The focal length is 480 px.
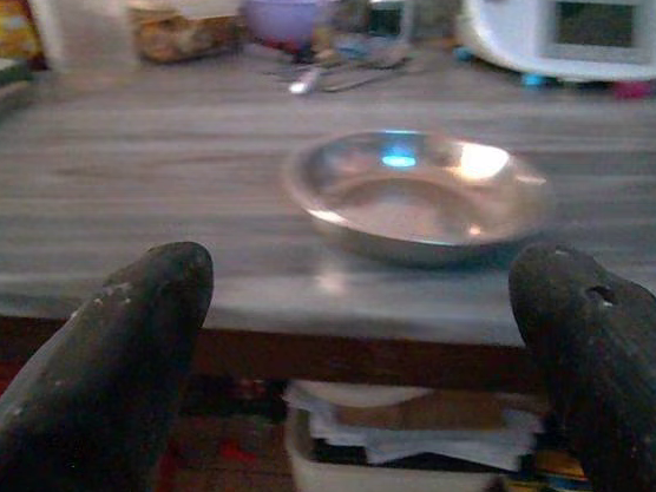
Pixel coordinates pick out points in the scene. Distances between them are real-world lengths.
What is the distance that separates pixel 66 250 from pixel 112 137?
0.152 meters

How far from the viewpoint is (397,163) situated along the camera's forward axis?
0.988ft

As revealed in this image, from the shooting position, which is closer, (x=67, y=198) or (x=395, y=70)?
(x=67, y=198)

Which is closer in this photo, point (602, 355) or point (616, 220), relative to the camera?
point (602, 355)

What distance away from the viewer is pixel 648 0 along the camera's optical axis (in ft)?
1.649

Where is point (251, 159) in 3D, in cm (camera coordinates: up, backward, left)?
(6.1, -33.6, 5.3)

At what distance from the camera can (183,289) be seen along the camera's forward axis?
8.4 cm

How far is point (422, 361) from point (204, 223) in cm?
13.8

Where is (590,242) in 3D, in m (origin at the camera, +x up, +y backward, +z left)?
(0.002, -0.268, -0.150)

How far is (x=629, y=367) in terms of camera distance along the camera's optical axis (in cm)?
6.3

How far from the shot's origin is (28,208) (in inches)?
10.76

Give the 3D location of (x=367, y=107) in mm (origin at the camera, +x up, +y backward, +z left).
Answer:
(130, -446, -38)

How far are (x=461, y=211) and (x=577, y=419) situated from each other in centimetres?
20.1

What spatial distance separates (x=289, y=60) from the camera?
1.846ft

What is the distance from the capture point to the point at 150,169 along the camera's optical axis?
0.319 metres

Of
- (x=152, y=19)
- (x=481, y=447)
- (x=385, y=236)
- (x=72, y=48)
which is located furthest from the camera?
(x=481, y=447)

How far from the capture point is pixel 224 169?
323 millimetres

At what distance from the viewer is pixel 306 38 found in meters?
0.593

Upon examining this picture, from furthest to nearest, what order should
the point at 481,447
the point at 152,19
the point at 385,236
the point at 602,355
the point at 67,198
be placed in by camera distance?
the point at 481,447 > the point at 152,19 > the point at 67,198 > the point at 385,236 > the point at 602,355

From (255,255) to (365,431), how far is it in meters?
0.461

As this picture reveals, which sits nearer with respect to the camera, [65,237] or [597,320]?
[597,320]

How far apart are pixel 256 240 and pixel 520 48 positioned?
41.7 cm

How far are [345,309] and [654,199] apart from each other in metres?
0.240
